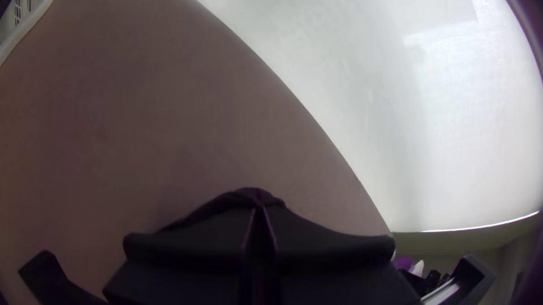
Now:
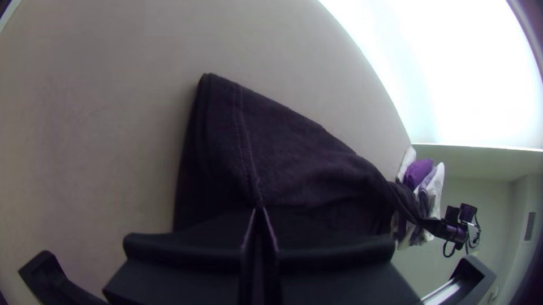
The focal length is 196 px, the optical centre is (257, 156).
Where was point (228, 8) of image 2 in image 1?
[194, 156]
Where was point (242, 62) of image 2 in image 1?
hidden
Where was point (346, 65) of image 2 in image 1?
[328, 194]
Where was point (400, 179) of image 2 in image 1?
hidden
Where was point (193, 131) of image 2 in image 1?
hidden
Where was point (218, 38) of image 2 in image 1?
[176, 199]
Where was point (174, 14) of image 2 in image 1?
[131, 167]
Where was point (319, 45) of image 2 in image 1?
[300, 181]
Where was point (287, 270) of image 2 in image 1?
on the gripper
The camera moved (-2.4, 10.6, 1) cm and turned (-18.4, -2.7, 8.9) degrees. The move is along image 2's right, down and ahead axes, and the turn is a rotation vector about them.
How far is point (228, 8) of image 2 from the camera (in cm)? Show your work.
Match in image 1: (194, 156)
Lens distortion: too large to triangulate
Estimated depth ≈ 15.7 cm
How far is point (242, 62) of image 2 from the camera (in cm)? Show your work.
Match in image 1: hidden, so can't triangulate
Estimated depth ≈ 17.1 cm
